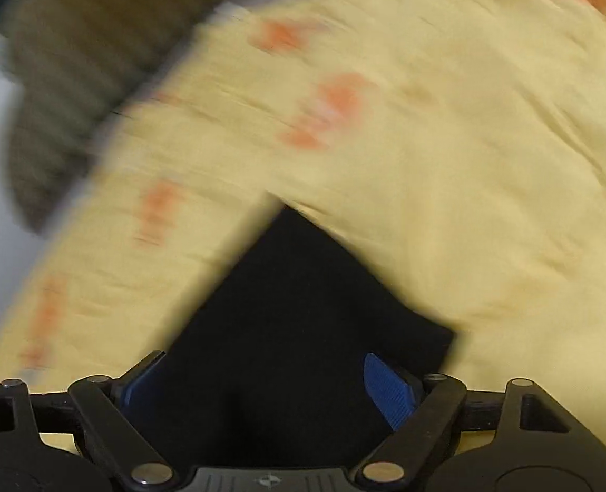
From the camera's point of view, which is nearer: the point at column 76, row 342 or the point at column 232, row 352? The point at column 232, row 352.
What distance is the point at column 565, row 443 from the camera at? 56 mm.
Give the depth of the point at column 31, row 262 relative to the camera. 1219 mm.
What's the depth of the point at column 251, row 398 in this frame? 150 mm.
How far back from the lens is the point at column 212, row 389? 163 mm.
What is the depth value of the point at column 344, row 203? 191 mm.
